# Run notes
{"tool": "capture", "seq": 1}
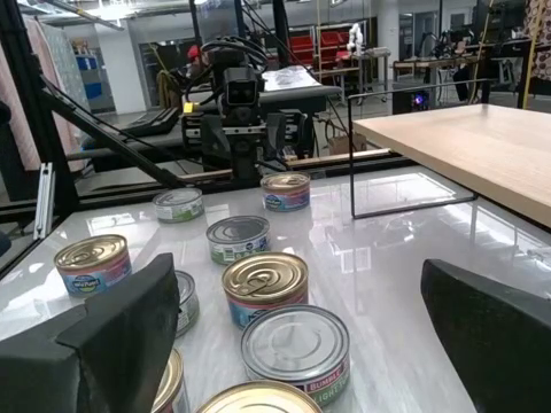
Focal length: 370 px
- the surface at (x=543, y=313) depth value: 0.072 m
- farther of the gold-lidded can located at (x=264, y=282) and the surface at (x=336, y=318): The gold-lidded can located at (x=264, y=282)
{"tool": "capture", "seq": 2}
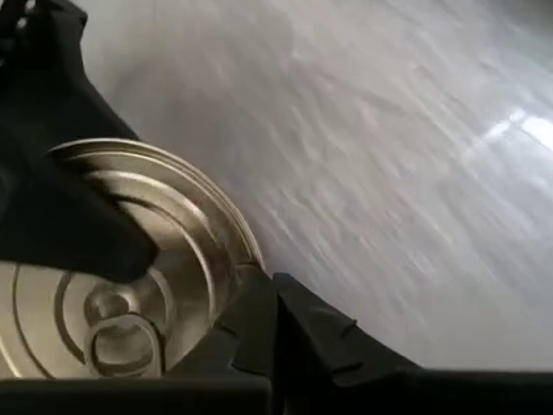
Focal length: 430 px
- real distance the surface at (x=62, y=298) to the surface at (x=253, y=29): 0.122 m
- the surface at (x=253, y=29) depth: 0.170 m
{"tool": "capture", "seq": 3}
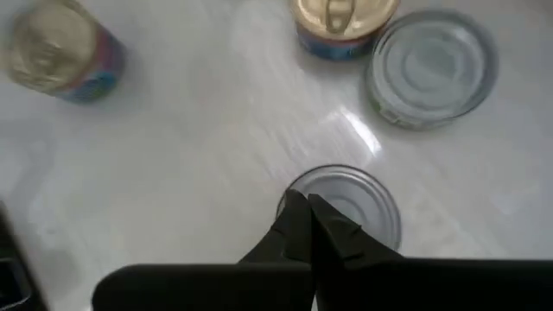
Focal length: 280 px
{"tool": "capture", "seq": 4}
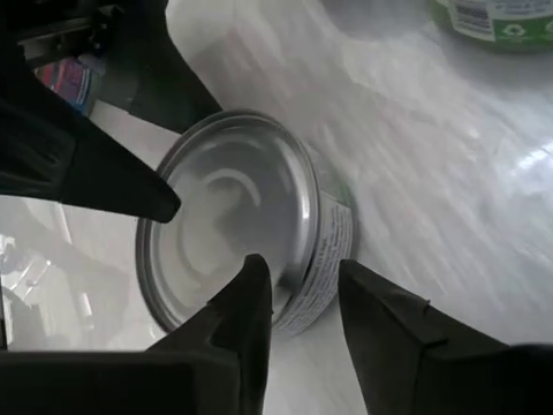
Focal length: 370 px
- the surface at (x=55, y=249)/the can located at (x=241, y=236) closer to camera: The can located at (x=241, y=236)
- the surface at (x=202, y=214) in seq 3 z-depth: 0.241 m
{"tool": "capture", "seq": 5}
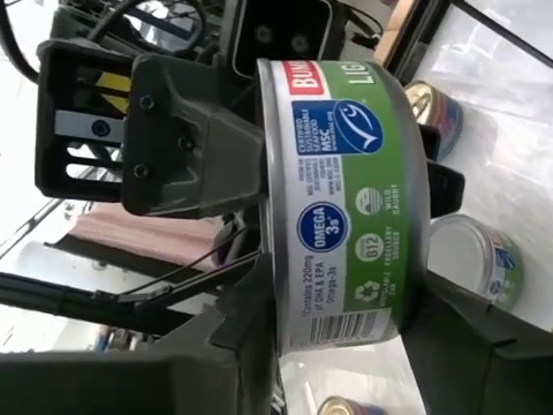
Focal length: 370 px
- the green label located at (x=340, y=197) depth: 0.084 m
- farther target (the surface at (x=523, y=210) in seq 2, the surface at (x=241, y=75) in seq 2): The surface at (x=241, y=75) in seq 2
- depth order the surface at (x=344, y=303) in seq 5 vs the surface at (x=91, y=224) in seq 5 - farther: The surface at (x=91, y=224) in seq 5
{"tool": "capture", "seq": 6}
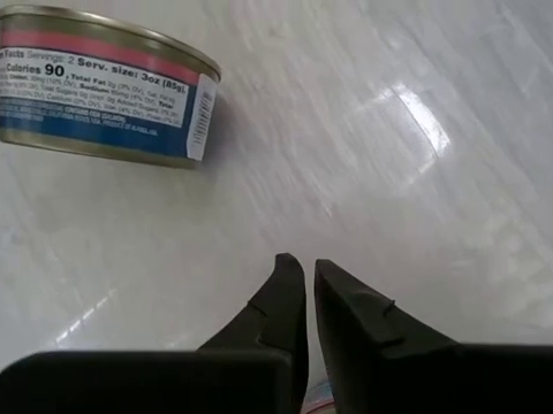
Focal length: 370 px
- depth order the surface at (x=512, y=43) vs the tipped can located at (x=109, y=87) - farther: The surface at (x=512, y=43)
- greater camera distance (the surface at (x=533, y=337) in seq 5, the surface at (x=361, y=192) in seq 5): The surface at (x=361, y=192) in seq 5
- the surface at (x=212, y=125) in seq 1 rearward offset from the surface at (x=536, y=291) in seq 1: 0.171 m
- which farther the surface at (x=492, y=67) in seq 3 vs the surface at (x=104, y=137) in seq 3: The surface at (x=104, y=137) in seq 3
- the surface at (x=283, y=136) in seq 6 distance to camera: 0.187 m
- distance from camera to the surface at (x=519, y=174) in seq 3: 0.214 m
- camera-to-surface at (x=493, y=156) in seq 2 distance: 0.127 m
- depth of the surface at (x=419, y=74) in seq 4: 0.140 m
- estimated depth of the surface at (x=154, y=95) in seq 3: 0.263 m
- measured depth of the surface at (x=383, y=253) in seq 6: 0.175 m
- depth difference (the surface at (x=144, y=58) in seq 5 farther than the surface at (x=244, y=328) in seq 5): 0.065 m
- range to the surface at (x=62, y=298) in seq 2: 0.126 m
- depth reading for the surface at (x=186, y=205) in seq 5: 0.126 m
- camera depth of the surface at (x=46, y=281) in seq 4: 0.267 m
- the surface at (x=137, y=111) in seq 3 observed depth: 0.263 m
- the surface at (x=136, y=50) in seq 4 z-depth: 0.167 m
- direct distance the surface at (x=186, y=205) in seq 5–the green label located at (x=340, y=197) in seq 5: 0.061 m
